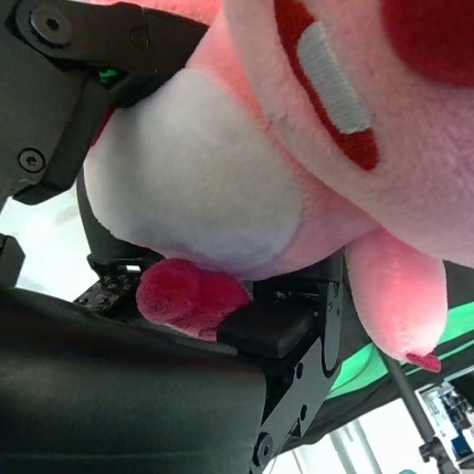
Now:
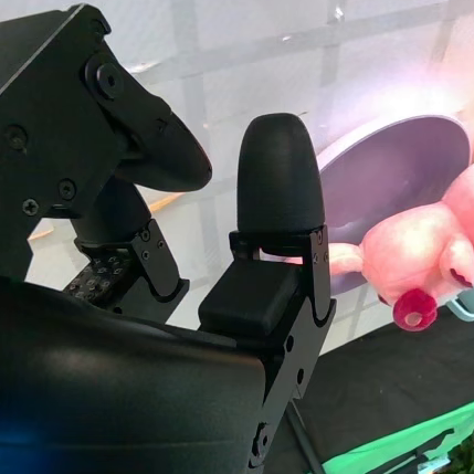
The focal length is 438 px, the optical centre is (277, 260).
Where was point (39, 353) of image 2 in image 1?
on the gripper
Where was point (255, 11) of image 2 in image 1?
out of view
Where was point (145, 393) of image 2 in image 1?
on the gripper
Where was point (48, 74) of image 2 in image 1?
on the gripper
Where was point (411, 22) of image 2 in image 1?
out of view
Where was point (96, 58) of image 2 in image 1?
on the gripper
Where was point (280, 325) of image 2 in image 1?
on the gripper
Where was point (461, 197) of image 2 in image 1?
out of view
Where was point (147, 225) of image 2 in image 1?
moved
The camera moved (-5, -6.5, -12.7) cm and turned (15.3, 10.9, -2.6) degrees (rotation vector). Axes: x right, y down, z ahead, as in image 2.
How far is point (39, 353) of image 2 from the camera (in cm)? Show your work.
Same point in image 1: it moves with the camera, so can't triangulate
Depth ≈ 5.4 cm
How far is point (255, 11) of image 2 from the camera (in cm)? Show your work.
Same point in image 1: out of view, so can't triangulate
Depth ≈ 22.2 cm
